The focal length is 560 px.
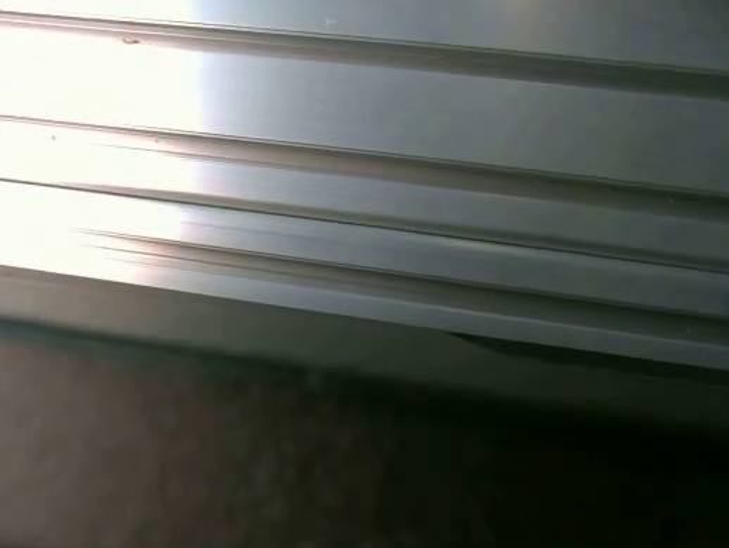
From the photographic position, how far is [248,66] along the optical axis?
0.641ft

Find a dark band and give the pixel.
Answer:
[334,520]

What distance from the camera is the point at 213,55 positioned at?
0.647 feet

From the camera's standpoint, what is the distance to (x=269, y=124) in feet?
0.639

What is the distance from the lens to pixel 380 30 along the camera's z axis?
18.9 cm

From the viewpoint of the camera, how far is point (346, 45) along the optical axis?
19.1cm

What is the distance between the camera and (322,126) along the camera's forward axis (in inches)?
7.58
